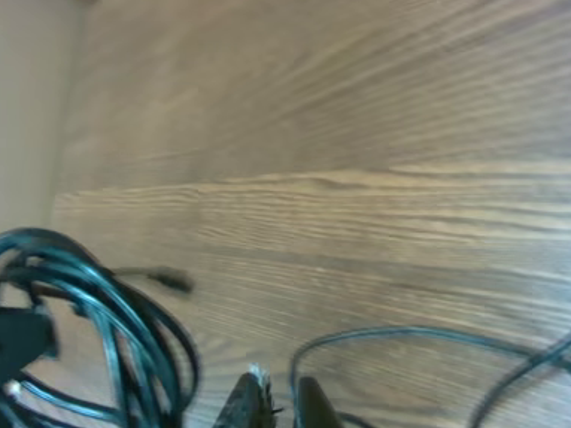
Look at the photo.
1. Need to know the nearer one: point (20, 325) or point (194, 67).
point (20, 325)
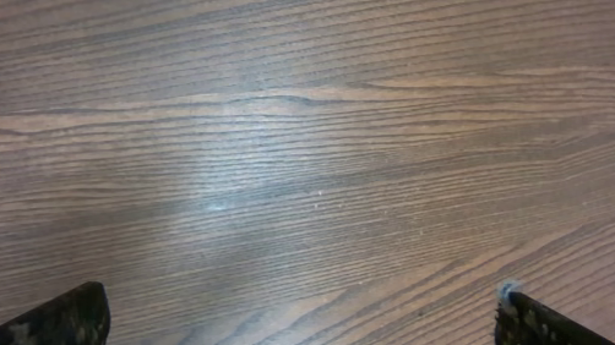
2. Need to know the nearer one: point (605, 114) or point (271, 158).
point (271, 158)
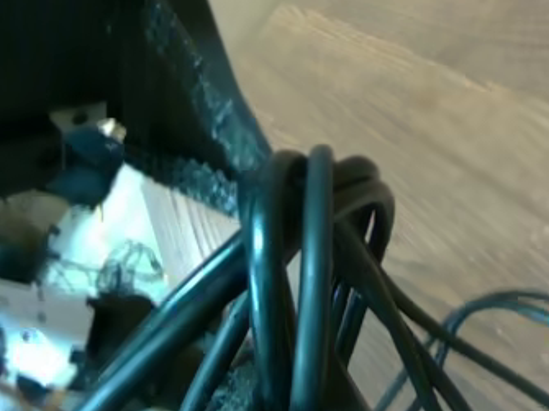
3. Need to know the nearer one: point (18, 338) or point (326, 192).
point (326, 192)
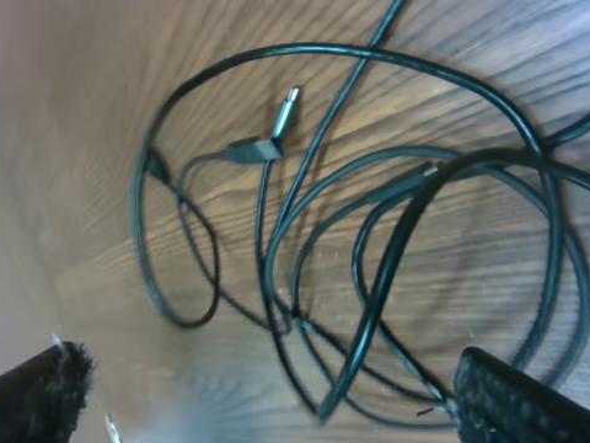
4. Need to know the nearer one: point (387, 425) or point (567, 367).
point (567, 367)
